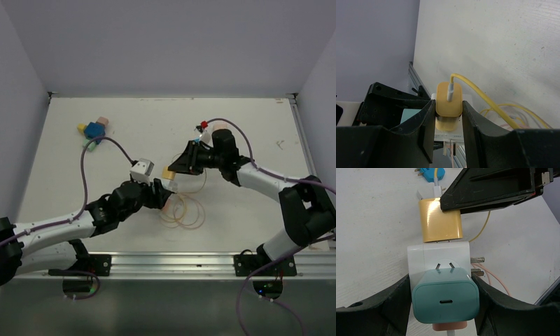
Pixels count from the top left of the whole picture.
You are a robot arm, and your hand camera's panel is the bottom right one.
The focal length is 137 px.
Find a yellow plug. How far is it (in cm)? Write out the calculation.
Position in the image: (441, 220)
Endpoints: (438, 197), (443, 240)
Size in the image = √((443 - 438)² + (240 - 197)²) = 43 px
True size ≈ 4.1 cm
Distance = focal length · true size / size in the image = 137 · 4.1 / 43 = 13.1 cm
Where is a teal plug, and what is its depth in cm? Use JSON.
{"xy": [445, 299], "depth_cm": 8.6}
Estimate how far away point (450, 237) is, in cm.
13.4
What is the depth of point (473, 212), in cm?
16.1
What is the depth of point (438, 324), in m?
0.116
